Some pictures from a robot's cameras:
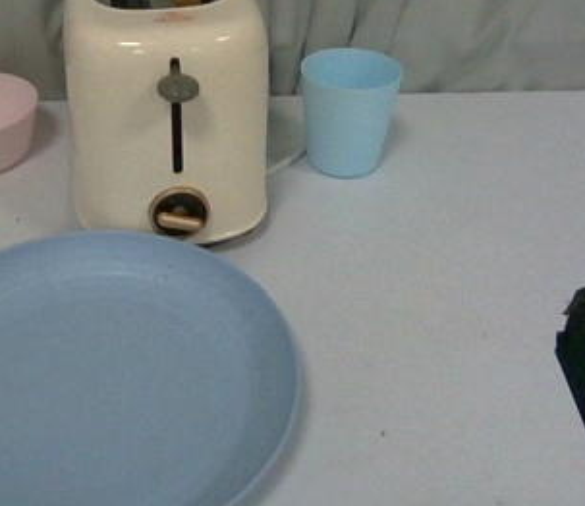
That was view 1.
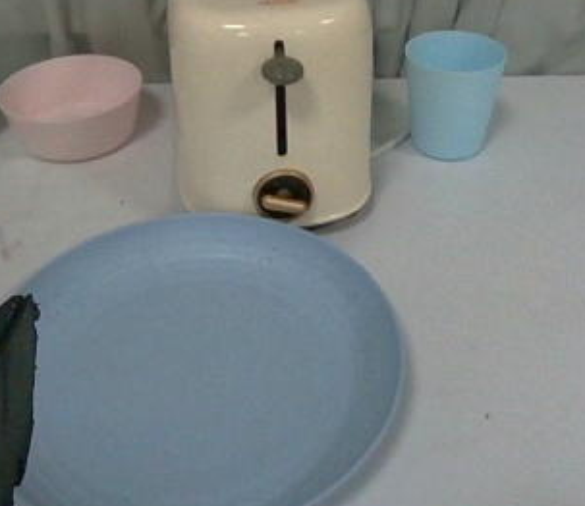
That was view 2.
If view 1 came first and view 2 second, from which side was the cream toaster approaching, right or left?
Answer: left
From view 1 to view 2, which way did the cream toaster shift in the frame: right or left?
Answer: right
